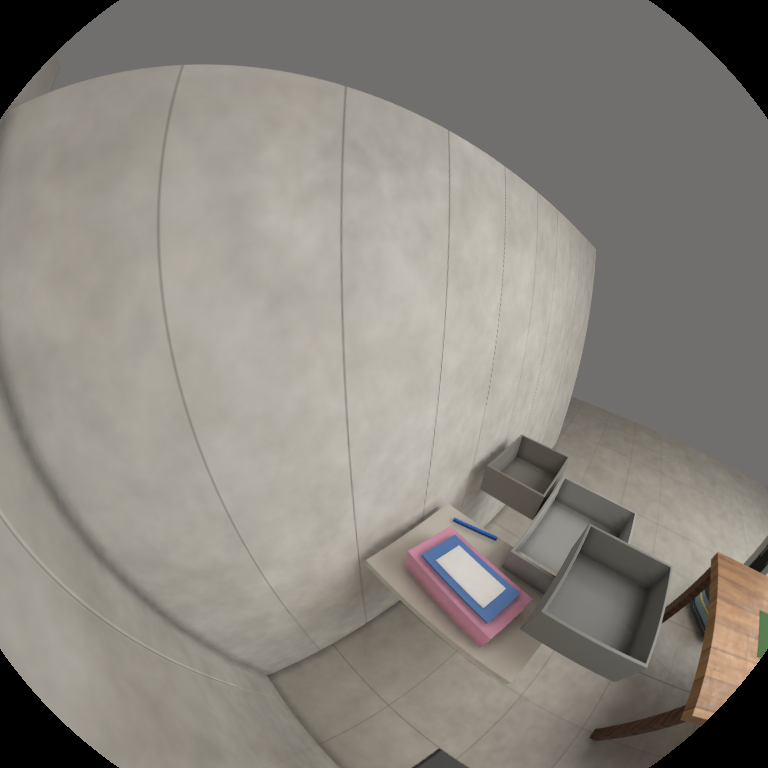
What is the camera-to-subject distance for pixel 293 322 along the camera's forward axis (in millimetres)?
442

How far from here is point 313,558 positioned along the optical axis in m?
0.666

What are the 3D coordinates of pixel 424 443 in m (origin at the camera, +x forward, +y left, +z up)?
(0.812, -0.120, -0.176)

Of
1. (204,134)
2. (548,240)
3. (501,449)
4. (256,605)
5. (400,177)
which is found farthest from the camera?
(501,449)

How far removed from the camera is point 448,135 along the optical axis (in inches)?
19.32

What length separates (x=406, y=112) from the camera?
404 mm

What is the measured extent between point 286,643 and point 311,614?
0.782ft

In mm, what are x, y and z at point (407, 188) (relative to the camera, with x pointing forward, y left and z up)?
(485, -49, 406)

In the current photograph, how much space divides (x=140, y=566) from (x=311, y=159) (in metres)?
0.843

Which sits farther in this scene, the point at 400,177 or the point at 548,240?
the point at 548,240

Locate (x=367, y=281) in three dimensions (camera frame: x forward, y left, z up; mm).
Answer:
(508, 31, 194)

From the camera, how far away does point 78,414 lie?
236mm

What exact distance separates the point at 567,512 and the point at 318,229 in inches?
51.33

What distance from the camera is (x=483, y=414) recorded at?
101.9cm

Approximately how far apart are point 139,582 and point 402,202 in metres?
1.002

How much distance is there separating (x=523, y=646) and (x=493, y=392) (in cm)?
88.4

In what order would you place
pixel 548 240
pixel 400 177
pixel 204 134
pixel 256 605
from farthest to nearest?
pixel 548 240, pixel 256 605, pixel 400 177, pixel 204 134

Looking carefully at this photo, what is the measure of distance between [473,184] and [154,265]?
0.747 m

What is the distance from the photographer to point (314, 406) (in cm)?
52.4

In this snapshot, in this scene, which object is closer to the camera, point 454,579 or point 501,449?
point 454,579

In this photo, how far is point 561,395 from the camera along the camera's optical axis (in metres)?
1.977

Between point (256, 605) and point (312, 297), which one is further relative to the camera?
point (256, 605)

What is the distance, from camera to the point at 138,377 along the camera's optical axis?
0.298 m
